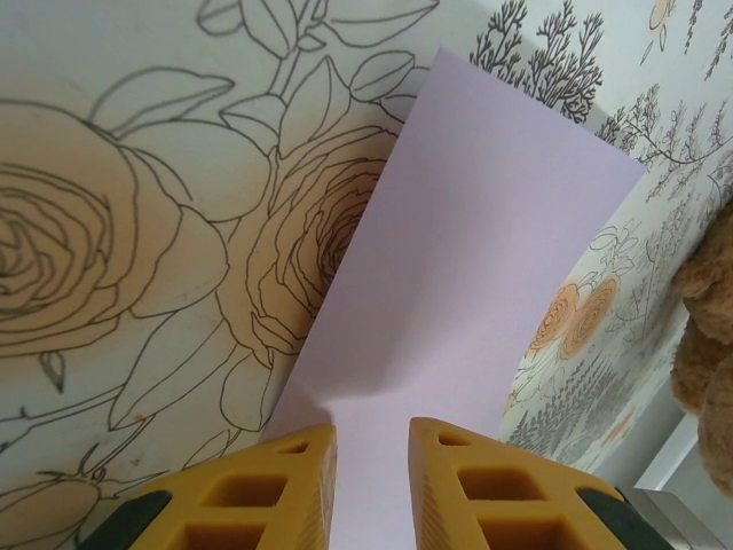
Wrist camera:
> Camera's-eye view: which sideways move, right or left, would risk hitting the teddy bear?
Right
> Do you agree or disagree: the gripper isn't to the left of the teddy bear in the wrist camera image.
Disagree
